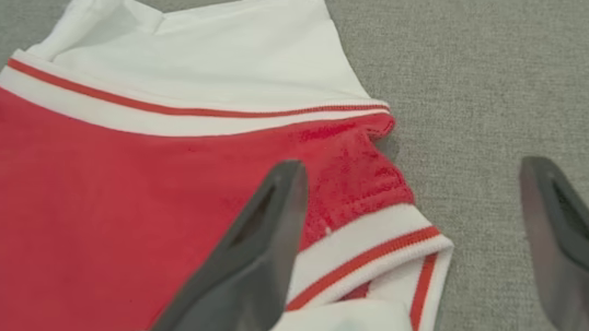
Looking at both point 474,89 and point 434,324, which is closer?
point 434,324

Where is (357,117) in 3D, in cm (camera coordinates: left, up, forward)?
(-2.3, 1.8, 20.1)

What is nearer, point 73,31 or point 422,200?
point 422,200

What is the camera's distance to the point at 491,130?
0.669 ft

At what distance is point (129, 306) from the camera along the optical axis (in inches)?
6.89

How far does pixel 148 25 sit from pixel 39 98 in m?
0.067

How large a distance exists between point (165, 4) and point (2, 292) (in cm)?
17.6

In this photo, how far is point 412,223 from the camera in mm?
166

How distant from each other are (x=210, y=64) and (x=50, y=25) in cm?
10.9

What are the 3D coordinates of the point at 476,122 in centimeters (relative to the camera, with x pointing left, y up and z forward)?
(-7.2, 1.7, 20.8)

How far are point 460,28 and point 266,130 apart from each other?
0.116m

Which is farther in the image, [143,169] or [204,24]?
[204,24]

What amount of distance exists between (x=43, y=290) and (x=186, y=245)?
4.4cm

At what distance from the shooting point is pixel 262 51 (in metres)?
0.254

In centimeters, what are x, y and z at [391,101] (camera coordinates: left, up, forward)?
(-4.0, 2.7, 22.4)

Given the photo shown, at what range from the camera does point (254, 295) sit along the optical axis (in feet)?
0.281

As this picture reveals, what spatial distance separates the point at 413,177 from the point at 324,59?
0.258 feet

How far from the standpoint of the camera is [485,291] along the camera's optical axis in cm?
16.1

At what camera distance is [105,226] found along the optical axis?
0.195 metres

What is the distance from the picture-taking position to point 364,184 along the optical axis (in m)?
0.171

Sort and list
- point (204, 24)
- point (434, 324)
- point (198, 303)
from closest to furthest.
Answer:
1. point (198, 303)
2. point (434, 324)
3. point (204, 24)

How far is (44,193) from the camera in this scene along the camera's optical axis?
0.685 ft

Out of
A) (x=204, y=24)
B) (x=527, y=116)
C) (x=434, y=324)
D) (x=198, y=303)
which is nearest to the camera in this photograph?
(x=198, y=303)
